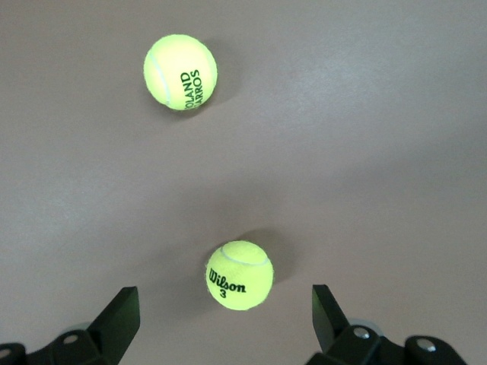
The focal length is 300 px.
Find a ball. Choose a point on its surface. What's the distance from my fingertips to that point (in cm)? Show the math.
Where the fingertips would meet: pixel (225, 290), depth: about 16.4 cm
Ball: pixel (179, 65), depth: about 24.9 cm
Forward = object depth - fingertip depth = 24.9 - 16.4 = 8.5 cm
Right of the fingertips: about -4.5 cm
Down from the fingertips: about -16.0 cm
Distance = sqrt(forward^2 + right^2 + down^2) = sqrt(8.5^2 + (-4.5)^2 + (-16.0)^2) = 18.7 cm
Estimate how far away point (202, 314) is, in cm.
34.1
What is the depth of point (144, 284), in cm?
33.9
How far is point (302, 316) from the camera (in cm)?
33.7
